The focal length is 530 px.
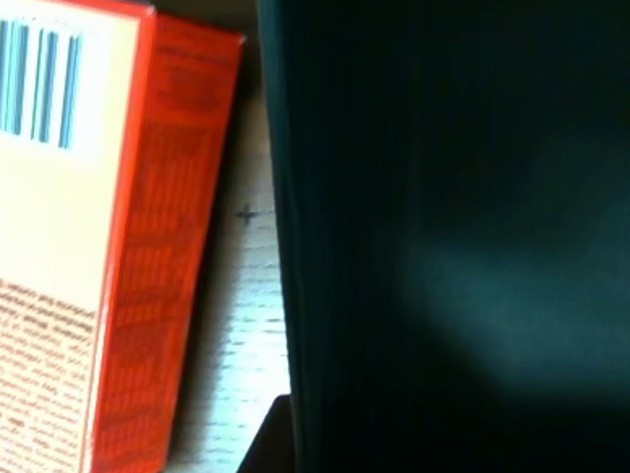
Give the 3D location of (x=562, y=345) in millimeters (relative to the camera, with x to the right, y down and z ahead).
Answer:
(64, 28, 136)

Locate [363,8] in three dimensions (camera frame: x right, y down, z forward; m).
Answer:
(0.011, -0.054, 0.124)

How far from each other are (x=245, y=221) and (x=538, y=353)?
86 mm

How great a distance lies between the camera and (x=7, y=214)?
0.367 ft

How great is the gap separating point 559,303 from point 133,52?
0.377ft

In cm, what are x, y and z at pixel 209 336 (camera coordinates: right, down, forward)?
(-3.1, 3.0, 15.6)

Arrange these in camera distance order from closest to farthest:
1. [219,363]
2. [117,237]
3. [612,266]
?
[117,237] → [612,266] → [219,363]

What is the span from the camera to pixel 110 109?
0.334 ft

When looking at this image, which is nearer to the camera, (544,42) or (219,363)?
(544,42)

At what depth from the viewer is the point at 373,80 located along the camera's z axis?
0.13 meters

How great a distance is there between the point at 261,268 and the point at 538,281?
0.239 feet

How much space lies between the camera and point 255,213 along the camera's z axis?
14.6cm

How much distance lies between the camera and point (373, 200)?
0.433ft

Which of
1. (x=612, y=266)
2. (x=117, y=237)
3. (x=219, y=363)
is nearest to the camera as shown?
(x=117, y=237)

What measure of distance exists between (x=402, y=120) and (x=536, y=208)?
0.04 metres

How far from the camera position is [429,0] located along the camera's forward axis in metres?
0.12

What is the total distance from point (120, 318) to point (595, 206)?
0.12 meters

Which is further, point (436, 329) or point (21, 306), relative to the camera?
point (436, 329)

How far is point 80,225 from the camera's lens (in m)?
0.11

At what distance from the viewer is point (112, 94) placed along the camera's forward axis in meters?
0.10

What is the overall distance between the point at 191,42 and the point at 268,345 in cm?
8.5

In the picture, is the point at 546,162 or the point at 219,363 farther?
the point at 219,363

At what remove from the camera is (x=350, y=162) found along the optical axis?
13.0cm
